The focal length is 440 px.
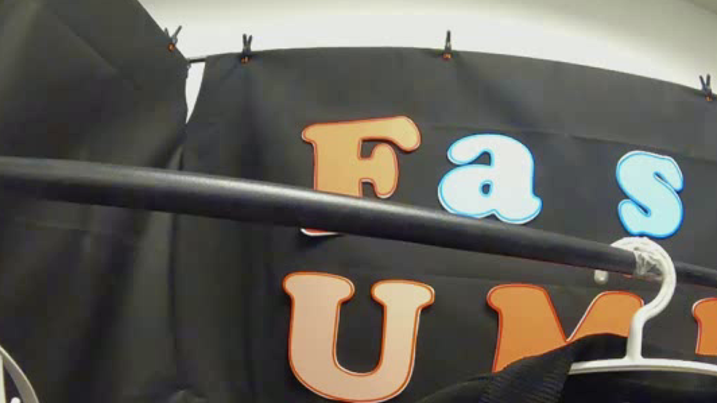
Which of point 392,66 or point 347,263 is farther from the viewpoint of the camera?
point 392,66

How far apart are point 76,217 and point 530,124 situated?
3.565ft

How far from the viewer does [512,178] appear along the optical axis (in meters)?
1.003

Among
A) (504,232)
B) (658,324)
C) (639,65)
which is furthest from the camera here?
(639,65)

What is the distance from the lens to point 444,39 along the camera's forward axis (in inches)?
51.94

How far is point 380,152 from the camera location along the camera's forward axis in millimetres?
1056

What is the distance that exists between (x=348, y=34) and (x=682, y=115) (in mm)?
1113

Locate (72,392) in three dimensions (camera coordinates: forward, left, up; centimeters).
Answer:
(57.6, 52.4, -36.2)

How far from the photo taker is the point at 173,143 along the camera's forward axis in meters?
1.087

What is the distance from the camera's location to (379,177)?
3.386 feet

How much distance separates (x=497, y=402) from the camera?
9.32 inches

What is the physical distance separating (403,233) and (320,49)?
1.227 meters

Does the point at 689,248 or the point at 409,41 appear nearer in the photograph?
the point at 689,248

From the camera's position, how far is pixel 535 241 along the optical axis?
216mm

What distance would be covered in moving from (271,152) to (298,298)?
1.580 ft

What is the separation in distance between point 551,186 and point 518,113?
25.5cm

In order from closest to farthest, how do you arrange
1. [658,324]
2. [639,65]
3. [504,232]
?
[504,232] < [658,324] < [639,65]

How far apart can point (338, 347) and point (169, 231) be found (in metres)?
0.489

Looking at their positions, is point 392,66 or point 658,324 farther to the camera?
point 392,66

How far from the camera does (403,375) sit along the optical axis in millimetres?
837

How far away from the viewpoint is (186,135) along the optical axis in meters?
1.166

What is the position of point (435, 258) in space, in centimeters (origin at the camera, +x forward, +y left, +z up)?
(89.9, -16.5, -13.5)

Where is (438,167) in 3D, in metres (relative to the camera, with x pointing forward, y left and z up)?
(1.052, -0.197, 0.098)
